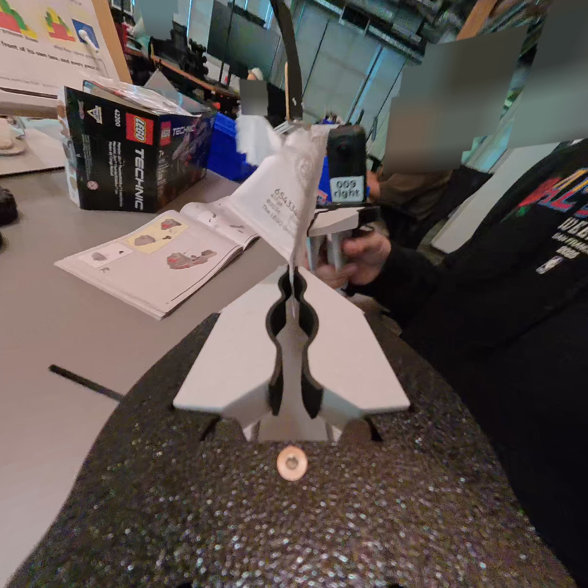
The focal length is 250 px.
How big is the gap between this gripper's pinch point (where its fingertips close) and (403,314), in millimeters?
297

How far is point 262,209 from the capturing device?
0.105 metres

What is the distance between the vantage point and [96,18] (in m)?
0.363

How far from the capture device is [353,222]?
0.723 feet

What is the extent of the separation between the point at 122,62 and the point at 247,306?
0.557 m

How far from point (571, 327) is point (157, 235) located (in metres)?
0.454

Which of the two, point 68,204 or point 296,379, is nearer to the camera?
point 296,379

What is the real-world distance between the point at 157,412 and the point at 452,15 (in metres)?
5.844

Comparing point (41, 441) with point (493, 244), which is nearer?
point (41, 441)

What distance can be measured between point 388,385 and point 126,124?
1.353ft

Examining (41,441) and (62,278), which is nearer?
(41,441)

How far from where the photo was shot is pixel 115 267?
0.285 metres

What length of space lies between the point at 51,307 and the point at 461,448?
1.020ft

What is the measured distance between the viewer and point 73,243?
0.290 meters

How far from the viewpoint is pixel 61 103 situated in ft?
0.906

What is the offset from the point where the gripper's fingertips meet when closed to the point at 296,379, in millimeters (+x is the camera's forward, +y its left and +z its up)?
(117, -2, -108)

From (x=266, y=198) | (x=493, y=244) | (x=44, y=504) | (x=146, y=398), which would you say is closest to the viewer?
(x=146, y=398)

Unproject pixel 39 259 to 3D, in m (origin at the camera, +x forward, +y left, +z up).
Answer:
(0.257, 0.265, 0.036)

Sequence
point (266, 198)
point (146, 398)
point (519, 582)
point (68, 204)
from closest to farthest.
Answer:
point (519, 582) < point (146, 398) < point (266, 198) < point (68, 204)

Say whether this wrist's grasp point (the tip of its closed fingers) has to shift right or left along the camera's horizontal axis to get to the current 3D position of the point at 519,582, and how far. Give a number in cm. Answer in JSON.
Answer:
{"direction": "right", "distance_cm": 3.4}

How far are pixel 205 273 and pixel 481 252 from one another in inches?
13.70

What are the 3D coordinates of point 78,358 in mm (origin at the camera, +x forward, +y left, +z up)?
(203, 177, -53)

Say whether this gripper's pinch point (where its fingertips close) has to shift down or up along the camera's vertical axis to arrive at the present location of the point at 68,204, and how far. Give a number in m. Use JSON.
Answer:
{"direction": "up", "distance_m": 0.108}

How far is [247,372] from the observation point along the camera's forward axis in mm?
73

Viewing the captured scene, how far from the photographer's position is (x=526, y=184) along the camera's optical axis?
296 mm

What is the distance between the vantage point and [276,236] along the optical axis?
0.108 m

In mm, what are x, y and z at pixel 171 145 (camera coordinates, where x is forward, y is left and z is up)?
(377, 187, 226)
